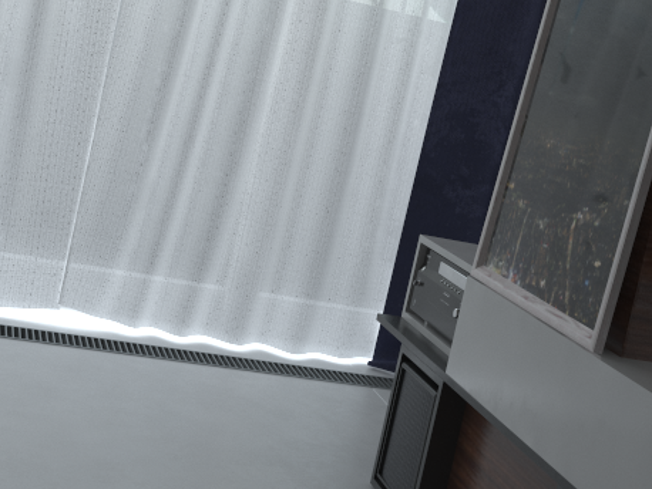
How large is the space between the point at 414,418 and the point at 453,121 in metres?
1.26

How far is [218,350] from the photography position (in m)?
3.45

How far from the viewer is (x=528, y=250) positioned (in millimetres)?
2154

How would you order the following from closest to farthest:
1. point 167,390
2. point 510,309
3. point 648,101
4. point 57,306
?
point 648,101, point 510,309, point 167,390, point 57,306

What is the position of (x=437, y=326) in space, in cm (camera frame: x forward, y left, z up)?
(260, -23, -17)

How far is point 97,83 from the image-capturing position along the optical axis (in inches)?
129

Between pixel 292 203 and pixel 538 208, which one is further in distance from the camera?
pixel 292 203

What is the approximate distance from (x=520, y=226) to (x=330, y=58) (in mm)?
1374

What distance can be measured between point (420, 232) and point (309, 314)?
15.4 inches

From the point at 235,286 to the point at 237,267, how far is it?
50mm

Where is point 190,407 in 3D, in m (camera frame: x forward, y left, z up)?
(2.91, 0.30, -0.36)

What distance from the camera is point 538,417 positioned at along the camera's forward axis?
1992 millimetres

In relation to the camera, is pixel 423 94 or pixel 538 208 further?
pixel 423 94

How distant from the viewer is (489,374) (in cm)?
219

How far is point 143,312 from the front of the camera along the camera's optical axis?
11.2 ft

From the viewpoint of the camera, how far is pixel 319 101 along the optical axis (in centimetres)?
347

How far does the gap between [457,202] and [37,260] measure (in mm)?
1154

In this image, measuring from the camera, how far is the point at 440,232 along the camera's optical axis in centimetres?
358

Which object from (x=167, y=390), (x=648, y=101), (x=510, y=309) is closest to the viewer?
(x=648, y=101)

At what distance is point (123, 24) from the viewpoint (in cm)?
325

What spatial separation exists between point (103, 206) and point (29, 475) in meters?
1.14

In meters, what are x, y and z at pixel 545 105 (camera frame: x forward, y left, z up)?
(2.20, -0.39, 0.25)

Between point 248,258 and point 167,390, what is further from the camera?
point 248,258
